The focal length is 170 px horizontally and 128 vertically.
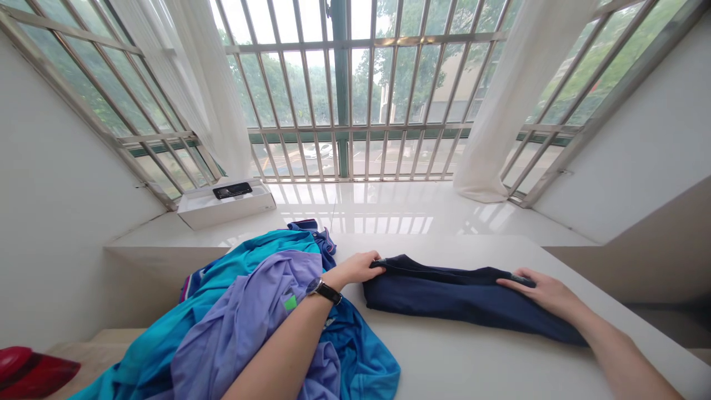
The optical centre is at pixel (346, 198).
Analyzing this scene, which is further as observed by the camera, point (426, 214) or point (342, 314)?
point (426, 214)

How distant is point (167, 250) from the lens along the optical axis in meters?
0.649

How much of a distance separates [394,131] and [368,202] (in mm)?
649

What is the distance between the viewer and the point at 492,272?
1.257ft

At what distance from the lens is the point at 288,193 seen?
4.287 ft

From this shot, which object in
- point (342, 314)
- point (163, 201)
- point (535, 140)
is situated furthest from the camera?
point (163, 201)

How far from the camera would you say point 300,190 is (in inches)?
50.07

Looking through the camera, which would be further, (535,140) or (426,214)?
(426,214)

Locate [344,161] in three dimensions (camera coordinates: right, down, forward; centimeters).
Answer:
(-1.3, -32.4, 112.6)

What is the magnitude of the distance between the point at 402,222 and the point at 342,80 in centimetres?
130.4

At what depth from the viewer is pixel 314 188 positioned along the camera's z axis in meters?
1.248

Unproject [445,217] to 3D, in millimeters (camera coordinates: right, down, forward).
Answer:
(738, 183, 1281)

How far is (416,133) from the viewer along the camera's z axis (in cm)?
95.0

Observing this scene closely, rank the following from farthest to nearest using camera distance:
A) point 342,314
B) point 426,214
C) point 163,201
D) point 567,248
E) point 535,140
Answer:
point 426,214
point 163,201
point 535,140
point 567,248
point 342,314

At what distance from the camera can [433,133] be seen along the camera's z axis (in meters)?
0.951

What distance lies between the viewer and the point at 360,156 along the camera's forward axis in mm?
1083

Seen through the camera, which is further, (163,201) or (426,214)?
(426,214)

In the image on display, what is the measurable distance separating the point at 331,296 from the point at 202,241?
64.6 cm

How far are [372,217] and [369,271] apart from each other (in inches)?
43.90

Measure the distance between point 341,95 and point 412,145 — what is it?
51.0 centimetres

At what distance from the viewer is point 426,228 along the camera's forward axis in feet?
4.725

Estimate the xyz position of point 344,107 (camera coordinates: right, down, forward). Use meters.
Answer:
(-0.012, -0.636, 0.900)

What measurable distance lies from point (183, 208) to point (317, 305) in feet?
2.689
